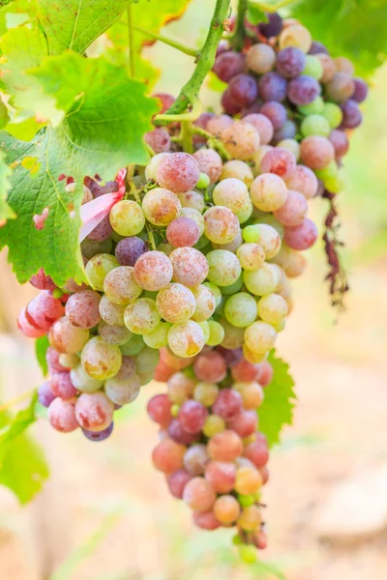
* **the green grape at pixel 101,359 grasp width:** 1.8 cm
* **grip width for the vine stem at pixel 131,42:** 0.3 cm
* **longest extent of the bunch of grape at pixel 214,440:** 11.1 cm
* **the pink grape at pixel 178,172 real width:** 1.8 cm
* **the bunch of grape at pixel 214,440 width, estimated:** 5.8 cm
* **sensor-to-pink grape at pixel 178,172 distance:** 41.1 cm
